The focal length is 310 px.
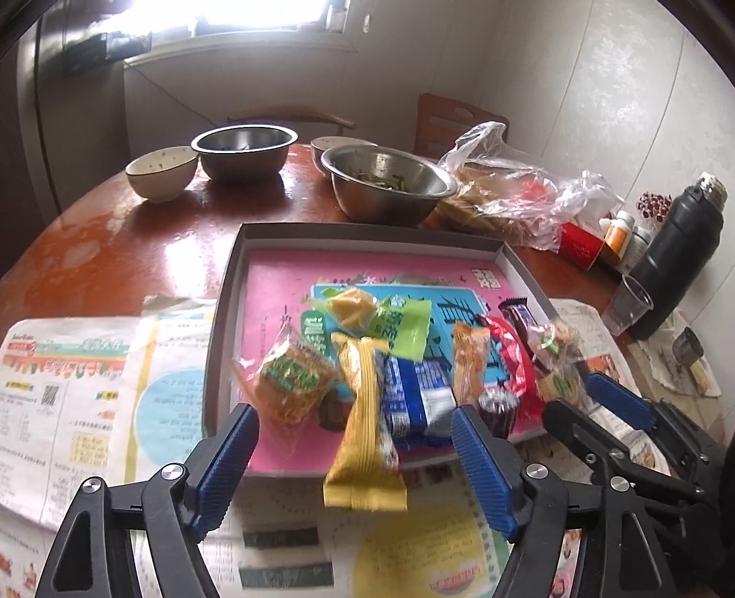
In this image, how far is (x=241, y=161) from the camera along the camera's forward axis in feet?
1.210

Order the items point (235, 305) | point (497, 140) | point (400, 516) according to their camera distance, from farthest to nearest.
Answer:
point (497, 140) > point (235, 305) > point (400, 516)

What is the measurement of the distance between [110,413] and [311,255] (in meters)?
0.229

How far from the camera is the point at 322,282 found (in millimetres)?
275

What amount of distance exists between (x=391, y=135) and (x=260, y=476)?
1.371 meters

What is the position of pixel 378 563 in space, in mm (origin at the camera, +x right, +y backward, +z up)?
(8, -130, -150)

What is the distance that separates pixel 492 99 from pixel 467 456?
1.495 meters

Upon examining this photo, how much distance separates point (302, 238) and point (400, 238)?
10.2 cm

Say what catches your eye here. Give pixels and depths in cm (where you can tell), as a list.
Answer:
- blue packet (414, 394): 18.4 cm
- yellow snack packet (364, 425): 13.4 cm
- tray stand steel bowls (390, 183)
- grey tray (224, 328): 20.1 cm
- ceramic bowl (162, 171): 30.8 cm
- black flask (674, 254)

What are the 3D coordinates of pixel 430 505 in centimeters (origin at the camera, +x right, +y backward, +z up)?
(4.1, -16.2, -13.0)

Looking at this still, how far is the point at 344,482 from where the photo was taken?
0.118m

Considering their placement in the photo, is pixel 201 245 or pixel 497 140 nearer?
pixel 201 245

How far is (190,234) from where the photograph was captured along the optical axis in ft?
1.028

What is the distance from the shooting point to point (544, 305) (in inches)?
11.31

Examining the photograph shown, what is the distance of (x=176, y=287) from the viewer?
0.827 ft

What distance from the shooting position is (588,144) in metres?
0.735

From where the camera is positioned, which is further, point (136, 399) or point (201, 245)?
point (201, 245)

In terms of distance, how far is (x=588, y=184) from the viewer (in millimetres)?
290
